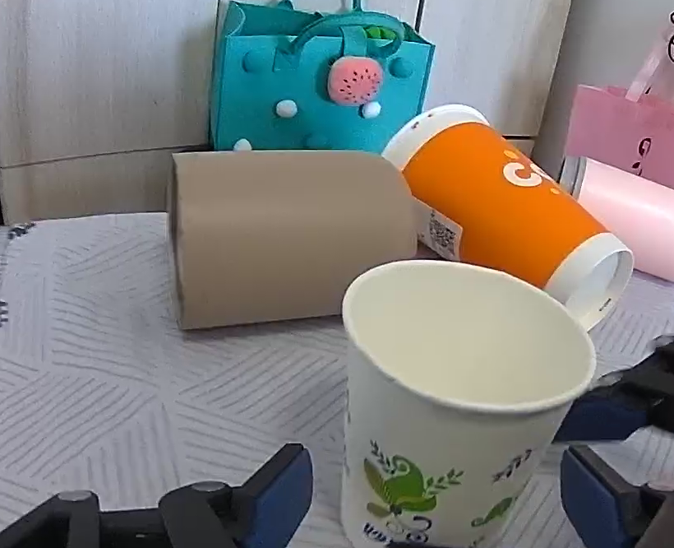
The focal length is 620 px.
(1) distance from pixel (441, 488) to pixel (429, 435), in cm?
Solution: Around 1.9 cm.
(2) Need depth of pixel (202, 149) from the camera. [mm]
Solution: Around 979 mm.
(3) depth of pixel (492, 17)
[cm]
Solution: Around 105.5 cm.
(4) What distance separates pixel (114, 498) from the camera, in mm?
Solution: Around 187 mm.
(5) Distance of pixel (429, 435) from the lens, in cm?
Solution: Around 13.7 cm.
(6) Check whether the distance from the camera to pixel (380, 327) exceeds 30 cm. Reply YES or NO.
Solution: NO.
